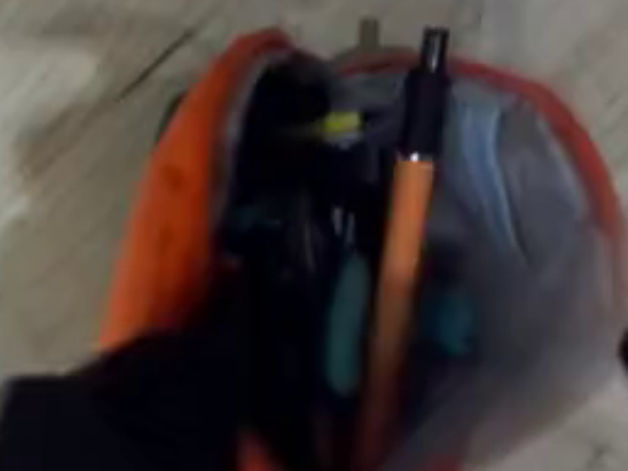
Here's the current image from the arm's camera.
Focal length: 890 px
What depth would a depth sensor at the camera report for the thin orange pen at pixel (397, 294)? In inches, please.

About 9.4 inches

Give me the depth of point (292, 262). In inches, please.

About 9.6 inches

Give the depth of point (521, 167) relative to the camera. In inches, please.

About 9.0 inches

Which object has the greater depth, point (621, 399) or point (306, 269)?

Point (621, 399)

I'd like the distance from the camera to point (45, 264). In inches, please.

About 10.3 inches

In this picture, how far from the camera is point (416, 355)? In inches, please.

About 9.6 inches

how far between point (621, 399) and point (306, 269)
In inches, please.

About 6.0 inches

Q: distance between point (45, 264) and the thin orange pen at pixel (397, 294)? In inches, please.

About 4.1 inches

